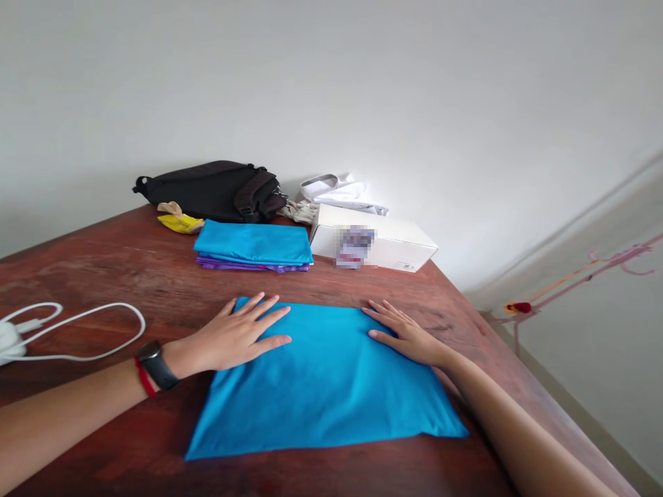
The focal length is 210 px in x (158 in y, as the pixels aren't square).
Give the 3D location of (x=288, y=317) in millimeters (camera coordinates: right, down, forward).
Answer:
(-79, 164, 379)

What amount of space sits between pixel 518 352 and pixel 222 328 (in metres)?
1.835

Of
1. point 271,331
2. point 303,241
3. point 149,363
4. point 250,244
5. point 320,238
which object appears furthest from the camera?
point 320,238

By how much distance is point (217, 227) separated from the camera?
0.456 meters

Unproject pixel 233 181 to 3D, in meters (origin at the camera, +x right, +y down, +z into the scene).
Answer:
(-0.329, -0.296, 0.684)

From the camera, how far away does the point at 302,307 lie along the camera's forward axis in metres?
0.413

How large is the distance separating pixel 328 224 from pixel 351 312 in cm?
29.0

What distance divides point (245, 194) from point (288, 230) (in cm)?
25.6

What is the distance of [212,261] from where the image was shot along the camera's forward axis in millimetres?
418

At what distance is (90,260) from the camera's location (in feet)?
1.285

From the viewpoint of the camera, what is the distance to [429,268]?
2.424 ft

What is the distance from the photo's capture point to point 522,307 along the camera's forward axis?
132.4 centimetres

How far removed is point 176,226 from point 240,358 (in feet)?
1.556

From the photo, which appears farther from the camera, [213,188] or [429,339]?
[213,188]

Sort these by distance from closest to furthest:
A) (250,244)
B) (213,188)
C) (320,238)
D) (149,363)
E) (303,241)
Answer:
(149,363), (250,244), (303,241), (320,238), (213,188)

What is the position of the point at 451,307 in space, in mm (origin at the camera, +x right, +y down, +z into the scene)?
(297, 196, 565)

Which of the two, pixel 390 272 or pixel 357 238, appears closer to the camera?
pixel 357 238

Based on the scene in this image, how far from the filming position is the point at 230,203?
64.2 cm

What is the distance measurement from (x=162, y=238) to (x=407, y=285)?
2.183 ft

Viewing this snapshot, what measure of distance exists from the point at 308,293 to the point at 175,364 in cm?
27.2

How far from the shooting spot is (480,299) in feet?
5.349

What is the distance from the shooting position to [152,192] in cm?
59.0

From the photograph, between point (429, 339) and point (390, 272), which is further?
point (390, 272)
